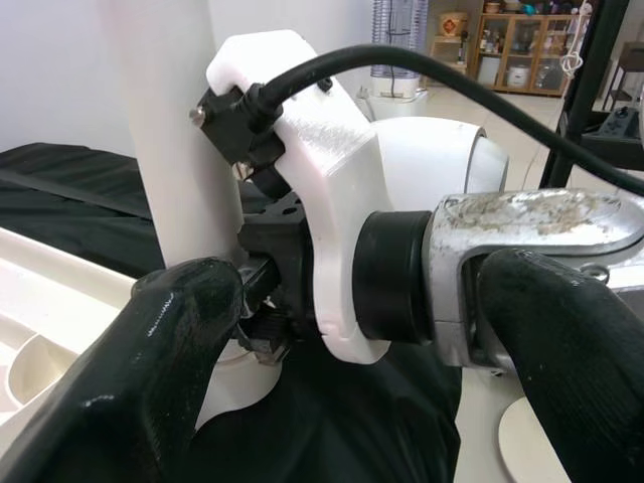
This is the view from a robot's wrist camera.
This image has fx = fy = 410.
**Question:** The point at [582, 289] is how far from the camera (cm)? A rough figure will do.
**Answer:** I'd estimate 7 centimeters.

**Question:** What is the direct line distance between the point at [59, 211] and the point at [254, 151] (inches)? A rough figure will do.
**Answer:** About 13 inches apart.

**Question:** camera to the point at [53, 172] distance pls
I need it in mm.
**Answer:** It's 446 millimeters away.

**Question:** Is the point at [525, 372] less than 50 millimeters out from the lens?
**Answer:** No

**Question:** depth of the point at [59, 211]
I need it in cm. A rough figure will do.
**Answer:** It's about 36 centimeters away.

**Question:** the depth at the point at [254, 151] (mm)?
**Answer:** Approximately 113 millimeters.

